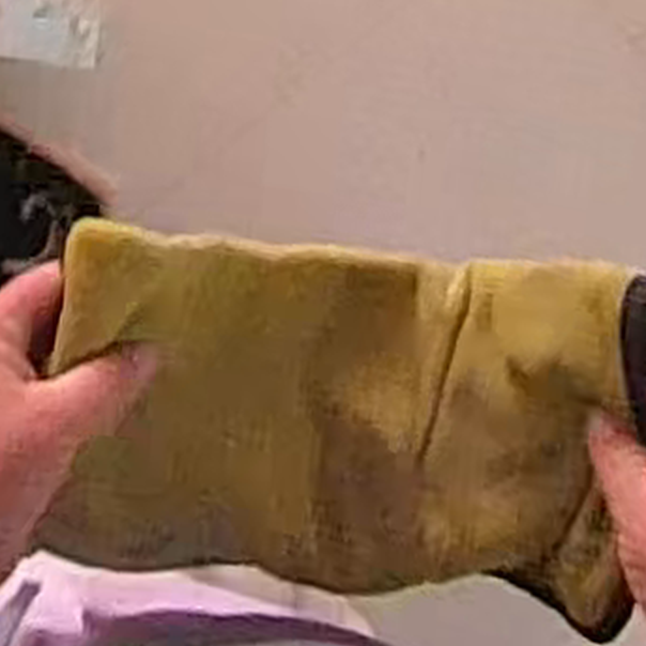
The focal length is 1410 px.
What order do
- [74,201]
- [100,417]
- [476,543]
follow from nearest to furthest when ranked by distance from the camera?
[100,417] → [476,543] → [74,201]

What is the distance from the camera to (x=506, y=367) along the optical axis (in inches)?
21.81

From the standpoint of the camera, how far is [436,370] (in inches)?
22.73

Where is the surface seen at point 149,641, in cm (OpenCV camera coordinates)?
(-7.1, 12.9, 59.2)

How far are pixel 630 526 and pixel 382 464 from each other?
10.7 cm

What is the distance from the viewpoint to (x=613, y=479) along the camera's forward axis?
0.520m

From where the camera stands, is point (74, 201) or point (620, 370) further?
point (74, 201)

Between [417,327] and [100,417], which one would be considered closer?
[100,417]

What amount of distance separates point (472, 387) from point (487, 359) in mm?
13

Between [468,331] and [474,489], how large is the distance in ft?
0.203

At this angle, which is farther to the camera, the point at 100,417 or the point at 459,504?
the point at 459,504

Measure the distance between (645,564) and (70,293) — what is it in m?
0.225

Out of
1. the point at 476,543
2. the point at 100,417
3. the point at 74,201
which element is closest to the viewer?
the point at 100,417

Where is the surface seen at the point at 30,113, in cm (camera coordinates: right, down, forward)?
(-26.6, -19.0, 126.4)

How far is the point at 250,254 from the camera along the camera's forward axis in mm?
546

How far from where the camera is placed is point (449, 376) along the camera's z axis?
57.3 cm

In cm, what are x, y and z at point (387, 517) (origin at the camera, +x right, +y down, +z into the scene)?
(2.6, 7.7, 57.7)

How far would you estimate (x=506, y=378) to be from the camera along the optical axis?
21.97 inches

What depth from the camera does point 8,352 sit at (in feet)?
1.613

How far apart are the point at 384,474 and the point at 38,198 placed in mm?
827

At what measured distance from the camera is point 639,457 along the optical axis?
514 mm

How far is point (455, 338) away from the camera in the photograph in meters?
0.575

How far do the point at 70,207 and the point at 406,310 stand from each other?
2.633 feet
